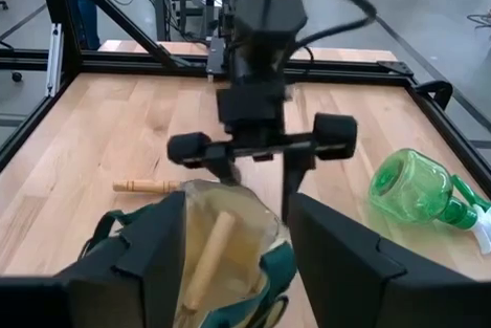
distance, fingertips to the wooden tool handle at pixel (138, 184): 36.9 cm
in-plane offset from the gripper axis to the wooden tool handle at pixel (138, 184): left by 10.9 cm, down by 14.7 cm
